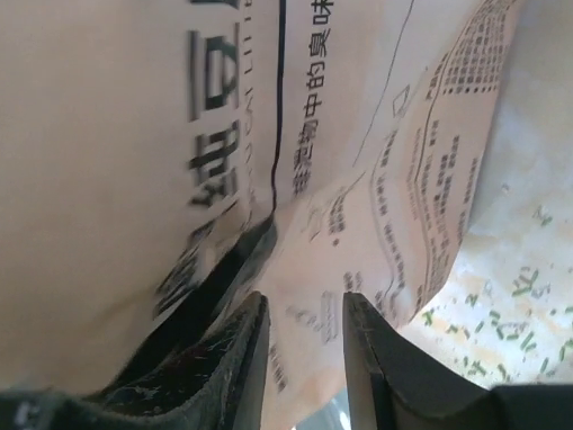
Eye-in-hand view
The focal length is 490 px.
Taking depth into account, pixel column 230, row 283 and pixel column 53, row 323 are 0.046m apart.
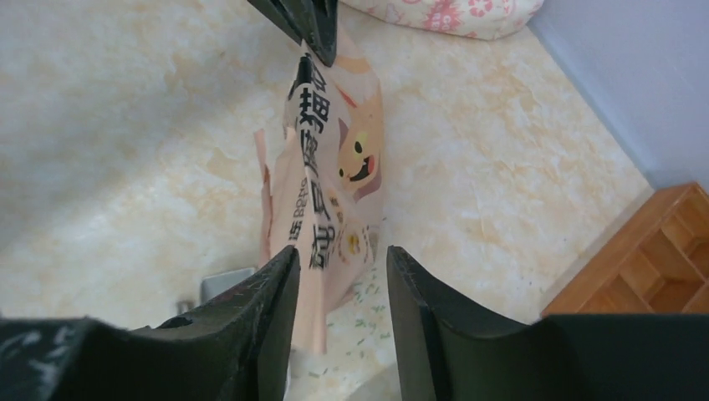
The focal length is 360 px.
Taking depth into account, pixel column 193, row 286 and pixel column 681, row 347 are 0.395m apart.
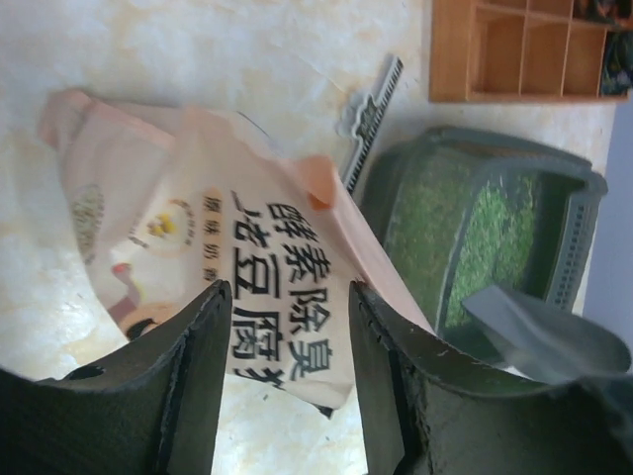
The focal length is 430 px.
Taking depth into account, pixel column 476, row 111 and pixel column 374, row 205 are 0.206m apart.
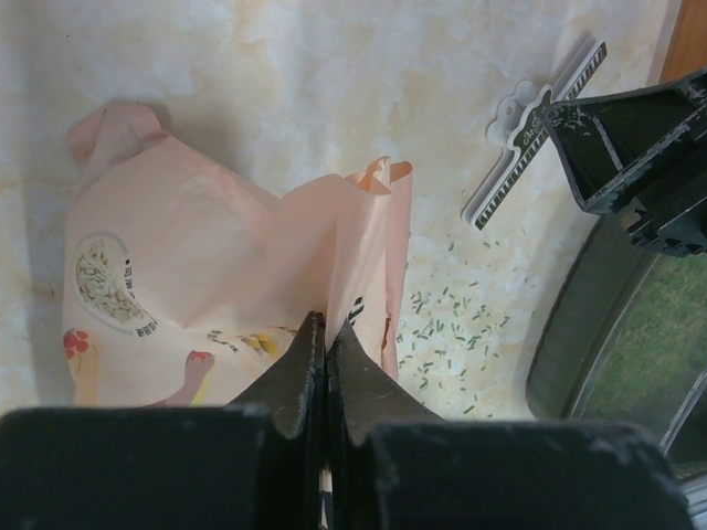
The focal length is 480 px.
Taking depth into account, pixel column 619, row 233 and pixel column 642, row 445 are 0.381m apart.
